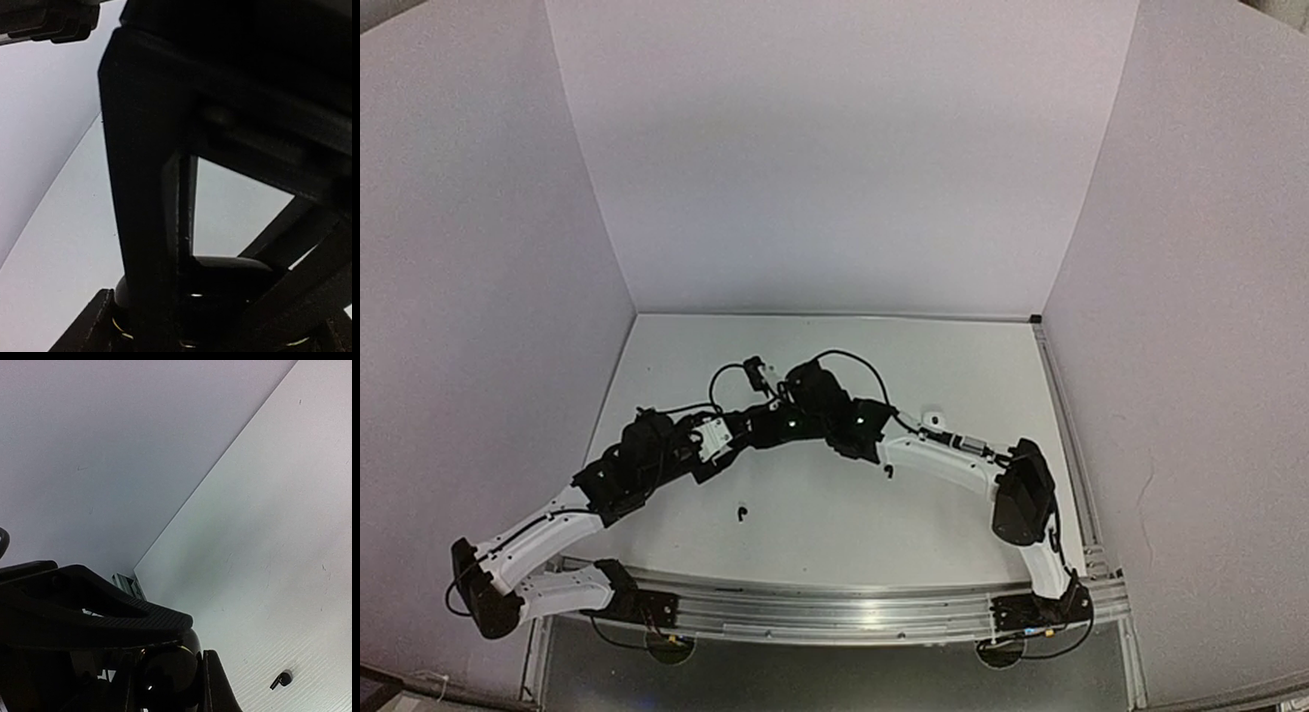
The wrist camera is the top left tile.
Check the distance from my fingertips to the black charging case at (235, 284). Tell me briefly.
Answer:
The separation between the fingertips and the black charging case at (235, 284) measures 0.8 in.
